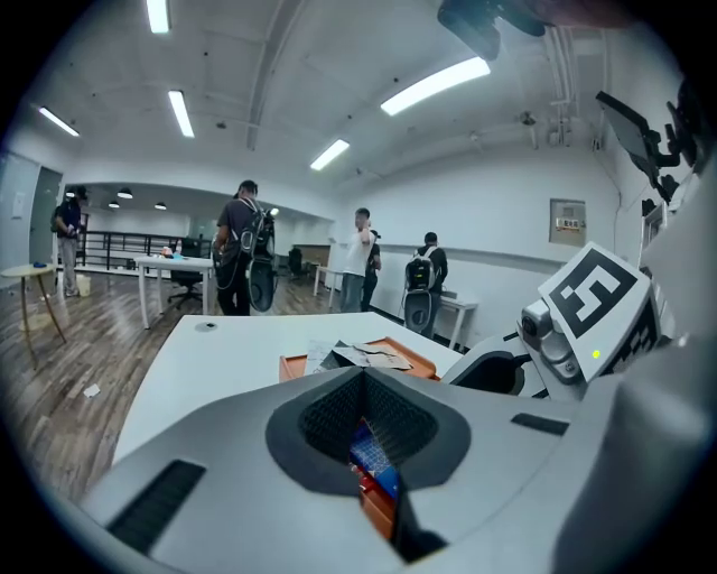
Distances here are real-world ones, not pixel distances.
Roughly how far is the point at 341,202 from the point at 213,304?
4.135 m

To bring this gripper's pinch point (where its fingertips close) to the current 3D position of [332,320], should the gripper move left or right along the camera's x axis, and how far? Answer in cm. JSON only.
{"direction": "left", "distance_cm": 12.5}

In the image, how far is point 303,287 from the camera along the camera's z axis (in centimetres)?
463.9

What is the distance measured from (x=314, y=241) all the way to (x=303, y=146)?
10.041ft

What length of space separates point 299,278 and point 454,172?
4.949m

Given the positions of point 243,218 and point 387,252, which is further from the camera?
point 387,252

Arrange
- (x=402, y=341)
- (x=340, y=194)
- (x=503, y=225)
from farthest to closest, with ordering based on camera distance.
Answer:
1. (x=340, y=194)
2. (x=503, y=225)
3. (x=402, y=341)

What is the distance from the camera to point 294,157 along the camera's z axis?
3364 mm

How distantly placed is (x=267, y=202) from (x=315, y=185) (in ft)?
4.398

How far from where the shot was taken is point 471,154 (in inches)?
79.65

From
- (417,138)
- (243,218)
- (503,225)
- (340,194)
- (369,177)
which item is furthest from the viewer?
(340,194)

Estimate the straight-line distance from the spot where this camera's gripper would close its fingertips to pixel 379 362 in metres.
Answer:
0.167

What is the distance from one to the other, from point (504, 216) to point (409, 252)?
5.406ft

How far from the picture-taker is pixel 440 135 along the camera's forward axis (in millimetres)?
2018

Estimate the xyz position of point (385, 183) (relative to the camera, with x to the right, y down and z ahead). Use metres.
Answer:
(0.546, -2.262, 3.427)

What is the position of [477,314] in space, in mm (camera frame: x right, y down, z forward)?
(1644, 419, 2108)

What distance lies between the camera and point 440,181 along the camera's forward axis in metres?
2.481

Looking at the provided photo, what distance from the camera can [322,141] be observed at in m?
2.784

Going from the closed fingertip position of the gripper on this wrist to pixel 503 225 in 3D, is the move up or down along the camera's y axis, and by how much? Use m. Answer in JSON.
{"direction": "up", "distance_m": 0.845}

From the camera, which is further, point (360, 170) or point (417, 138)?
point (360, 170)

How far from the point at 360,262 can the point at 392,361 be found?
1.922 metres

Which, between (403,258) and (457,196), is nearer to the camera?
(457,196)

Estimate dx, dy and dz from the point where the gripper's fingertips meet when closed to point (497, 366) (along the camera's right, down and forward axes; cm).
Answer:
(12.6, 2.6, 2.0)

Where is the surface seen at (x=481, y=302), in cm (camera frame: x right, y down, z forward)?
(167.6, 24.2, 208.5)

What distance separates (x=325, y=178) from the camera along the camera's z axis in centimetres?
416.3

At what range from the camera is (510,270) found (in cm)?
179.4

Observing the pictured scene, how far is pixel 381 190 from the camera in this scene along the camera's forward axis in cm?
352.3
